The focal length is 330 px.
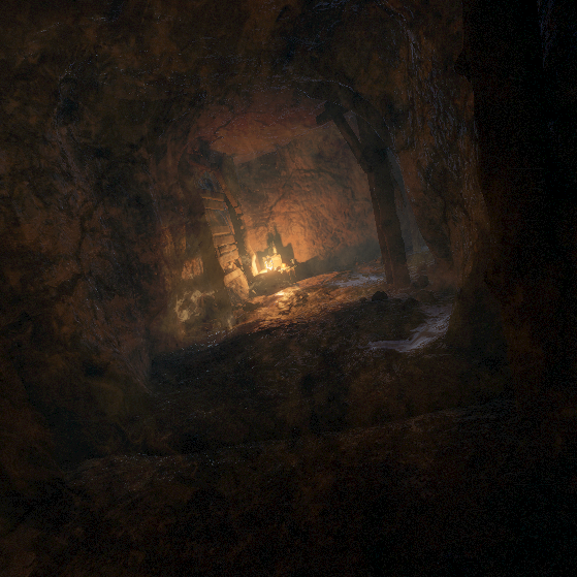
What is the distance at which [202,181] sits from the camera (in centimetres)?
1059

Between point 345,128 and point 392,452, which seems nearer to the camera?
point 392,452

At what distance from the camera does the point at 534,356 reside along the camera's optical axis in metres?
2.09

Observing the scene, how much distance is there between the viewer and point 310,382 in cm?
407

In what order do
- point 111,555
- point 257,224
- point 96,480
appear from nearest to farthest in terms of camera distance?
point 111,555
point 96,480
point 257,224

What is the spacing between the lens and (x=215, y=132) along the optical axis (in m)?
8.29

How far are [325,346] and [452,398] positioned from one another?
90.9 inches

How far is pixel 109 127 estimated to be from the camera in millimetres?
5524

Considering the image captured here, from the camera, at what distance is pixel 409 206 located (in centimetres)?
1123

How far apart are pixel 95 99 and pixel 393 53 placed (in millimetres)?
4505

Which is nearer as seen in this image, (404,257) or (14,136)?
(14,136)

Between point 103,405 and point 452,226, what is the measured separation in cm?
530

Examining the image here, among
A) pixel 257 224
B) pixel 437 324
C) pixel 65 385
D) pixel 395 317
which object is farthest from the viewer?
pixel 257 224

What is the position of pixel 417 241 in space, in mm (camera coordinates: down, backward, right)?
(-1662, -11383, 4547)

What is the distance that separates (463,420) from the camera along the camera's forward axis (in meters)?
2.65

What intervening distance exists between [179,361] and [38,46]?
475cm

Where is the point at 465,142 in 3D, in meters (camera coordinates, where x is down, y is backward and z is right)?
(-1.52, -3.37, 1.85)

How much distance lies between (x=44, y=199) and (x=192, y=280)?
14.7ft

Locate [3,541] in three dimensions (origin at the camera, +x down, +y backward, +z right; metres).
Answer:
(1.89, -2.57, -2.12)

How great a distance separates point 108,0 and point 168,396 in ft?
15.1

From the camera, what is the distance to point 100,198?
547cm

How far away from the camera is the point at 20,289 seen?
364 centimetres

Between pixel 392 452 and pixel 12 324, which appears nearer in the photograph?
pixel 392 452
